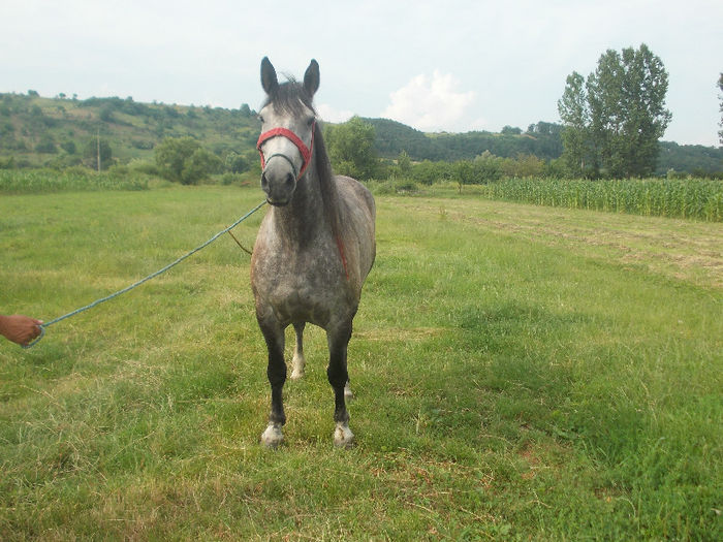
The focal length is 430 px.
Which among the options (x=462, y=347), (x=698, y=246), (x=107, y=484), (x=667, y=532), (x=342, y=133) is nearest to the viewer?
(x=667, y=532)

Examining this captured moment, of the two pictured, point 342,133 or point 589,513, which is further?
point 342,133

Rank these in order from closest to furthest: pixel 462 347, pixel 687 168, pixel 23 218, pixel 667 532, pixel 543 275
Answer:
1. pixel 667 532
2. pixel 462 347
3. pixel 543 275
4. pixel 23 218
5. pixel 687 168

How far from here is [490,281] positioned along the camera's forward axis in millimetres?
7688

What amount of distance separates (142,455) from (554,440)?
2.95m

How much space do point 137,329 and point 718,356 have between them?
6507 mm

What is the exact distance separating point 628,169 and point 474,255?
48069 millimetres

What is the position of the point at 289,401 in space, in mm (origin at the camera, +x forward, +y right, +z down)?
(3832, -644, 1167)

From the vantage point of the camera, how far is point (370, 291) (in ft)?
24.1

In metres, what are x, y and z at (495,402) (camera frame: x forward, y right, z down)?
(3.73, 1.17, 1.14)

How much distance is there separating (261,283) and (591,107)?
5726 cm

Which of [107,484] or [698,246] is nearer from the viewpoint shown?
[107,484]

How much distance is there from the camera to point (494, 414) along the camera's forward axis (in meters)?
3.54

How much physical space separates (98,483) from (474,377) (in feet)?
10.3

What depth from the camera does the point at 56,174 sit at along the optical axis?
42219 mm

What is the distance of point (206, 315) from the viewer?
6074mm

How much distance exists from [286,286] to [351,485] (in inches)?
52.9

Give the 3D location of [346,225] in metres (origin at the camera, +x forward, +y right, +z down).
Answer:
(3.42, -0.12, -0.36)

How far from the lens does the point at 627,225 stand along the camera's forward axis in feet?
59.6

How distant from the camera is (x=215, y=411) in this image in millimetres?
3553

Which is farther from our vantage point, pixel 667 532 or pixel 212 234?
pixel 212 234

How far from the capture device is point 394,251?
1083cm

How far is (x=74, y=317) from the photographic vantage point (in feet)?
19.6
